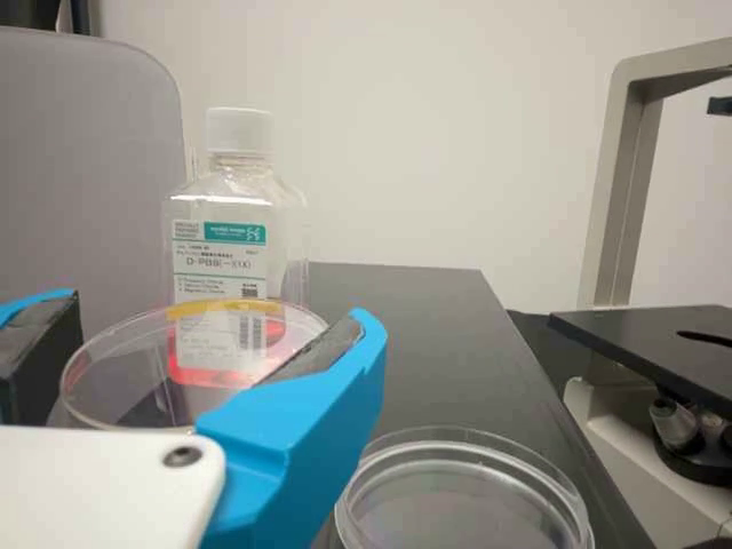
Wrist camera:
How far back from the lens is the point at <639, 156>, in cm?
~43 centimeters
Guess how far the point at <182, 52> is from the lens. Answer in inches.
~40 inches
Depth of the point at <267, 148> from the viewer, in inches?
~12 inches
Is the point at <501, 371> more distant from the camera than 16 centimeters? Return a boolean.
true
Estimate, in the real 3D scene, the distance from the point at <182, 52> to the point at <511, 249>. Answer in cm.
~79 centimeters
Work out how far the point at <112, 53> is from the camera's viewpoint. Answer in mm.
~313 millimeters
